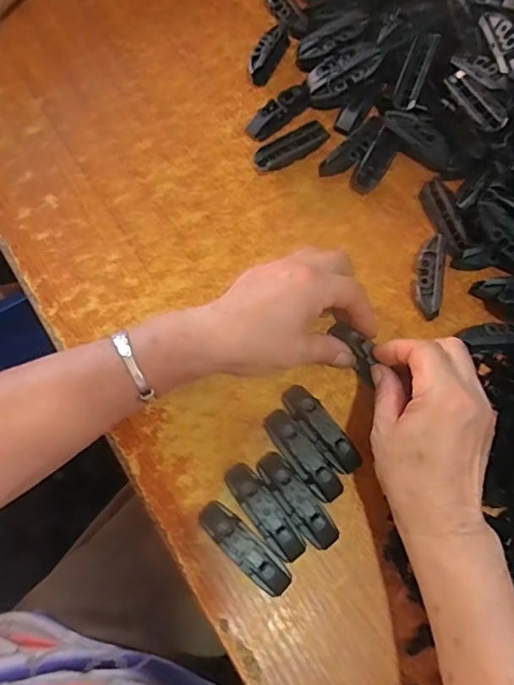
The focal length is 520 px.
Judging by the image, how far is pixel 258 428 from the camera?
0.389 meters

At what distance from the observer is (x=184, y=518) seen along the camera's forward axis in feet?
1.203

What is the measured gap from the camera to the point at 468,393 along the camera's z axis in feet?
1.010

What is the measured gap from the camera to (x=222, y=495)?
1.219 ft

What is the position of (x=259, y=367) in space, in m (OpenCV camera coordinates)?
(0.001, 0.017, 0.353)

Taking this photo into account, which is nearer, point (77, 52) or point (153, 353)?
point (153, 353)

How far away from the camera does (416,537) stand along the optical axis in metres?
0.298

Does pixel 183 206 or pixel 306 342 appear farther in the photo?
pixel 183 206

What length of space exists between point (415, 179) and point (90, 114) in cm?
29.9

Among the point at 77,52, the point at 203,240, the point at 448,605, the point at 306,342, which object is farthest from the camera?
the point at 77,52

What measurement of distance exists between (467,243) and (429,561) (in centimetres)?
26.6

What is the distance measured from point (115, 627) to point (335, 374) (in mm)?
255

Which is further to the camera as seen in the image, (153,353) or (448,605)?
(153,353)

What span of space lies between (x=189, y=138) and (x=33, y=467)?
0.312 meters

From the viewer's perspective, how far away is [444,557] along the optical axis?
11.25 inches

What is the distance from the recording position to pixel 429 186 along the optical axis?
18.15 inches

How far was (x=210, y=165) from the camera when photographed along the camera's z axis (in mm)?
462

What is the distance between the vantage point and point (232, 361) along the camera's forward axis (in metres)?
0.345

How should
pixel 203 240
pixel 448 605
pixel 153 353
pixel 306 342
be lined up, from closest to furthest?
pixel 448 605
pixel 153 353
pixel 306 342
pixel 203 240

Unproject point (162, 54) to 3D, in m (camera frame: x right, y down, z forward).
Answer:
(-0.089, -0.273, 0.494)

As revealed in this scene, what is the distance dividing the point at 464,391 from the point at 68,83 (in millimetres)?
430

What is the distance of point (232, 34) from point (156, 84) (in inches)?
3.91

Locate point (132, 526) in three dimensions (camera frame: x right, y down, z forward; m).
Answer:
(-0.110, 0.162, 0.458)
